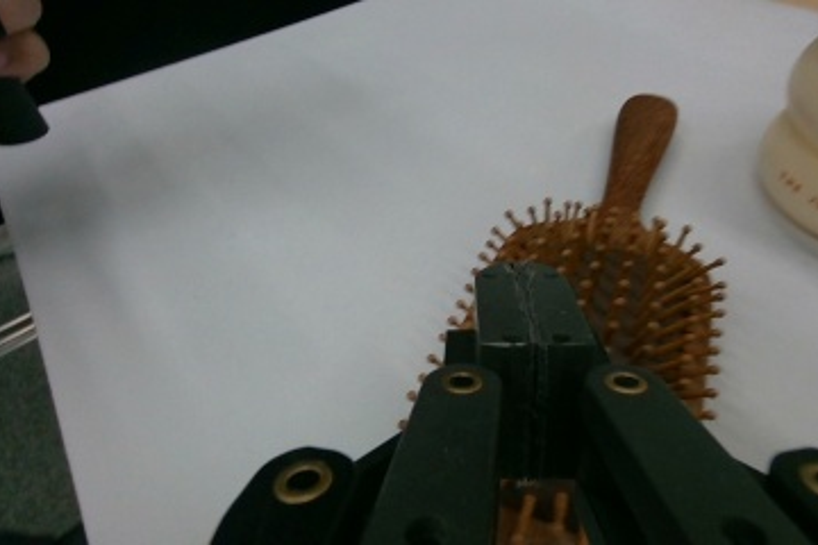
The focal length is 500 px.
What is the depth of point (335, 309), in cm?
20.5
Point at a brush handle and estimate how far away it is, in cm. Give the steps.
Pixel: (646, 114)
Endpoints: (614, 148), (663, 158)
Span in pixels = √((663 - 614)² + (158 - 148)²) = 50 px
Physical span ≈ 2.4 cm
Depth = focal length · physical span / span in pixels = 500 · 2.4 / 50 = 24.0 cm
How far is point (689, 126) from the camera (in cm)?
27.3
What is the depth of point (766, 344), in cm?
18.0
